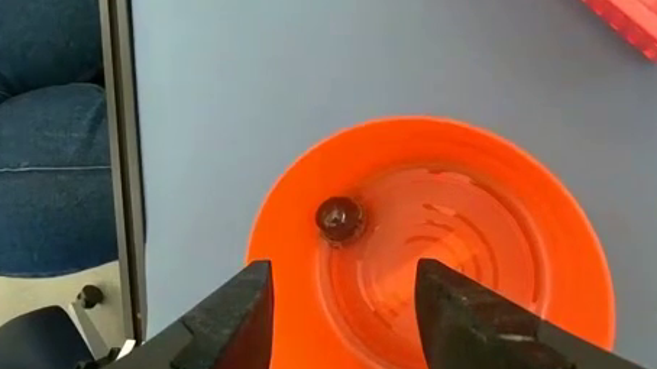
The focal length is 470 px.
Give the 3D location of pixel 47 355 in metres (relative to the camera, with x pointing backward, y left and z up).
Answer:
(-0.747, 0.472, -0.286)

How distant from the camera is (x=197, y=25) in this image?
23.0cm

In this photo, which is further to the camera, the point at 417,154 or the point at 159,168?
the point at 159,168

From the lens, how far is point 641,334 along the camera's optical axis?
16.5 centimetres

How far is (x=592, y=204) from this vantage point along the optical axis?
17.0 cm

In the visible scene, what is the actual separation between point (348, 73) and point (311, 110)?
0.073ft

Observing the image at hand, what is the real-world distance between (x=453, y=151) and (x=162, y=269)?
0.527ft

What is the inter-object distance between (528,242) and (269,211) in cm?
9.5

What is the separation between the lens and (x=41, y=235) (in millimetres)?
446

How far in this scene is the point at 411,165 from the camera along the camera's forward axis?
18.5 cm

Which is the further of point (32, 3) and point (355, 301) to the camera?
point (32, 3)

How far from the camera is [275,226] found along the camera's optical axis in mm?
176

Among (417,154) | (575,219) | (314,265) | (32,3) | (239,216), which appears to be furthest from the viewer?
(32,3)

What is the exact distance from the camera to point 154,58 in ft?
0.788

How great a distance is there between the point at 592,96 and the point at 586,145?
17 mm

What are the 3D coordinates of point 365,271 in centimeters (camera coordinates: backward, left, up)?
(-19.9, -1.5, -3.7)

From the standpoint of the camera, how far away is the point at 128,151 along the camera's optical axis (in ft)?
0.803

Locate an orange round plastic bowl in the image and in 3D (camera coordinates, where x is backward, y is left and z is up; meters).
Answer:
(524, 248), at (-0.175, -0.072, -0.024)
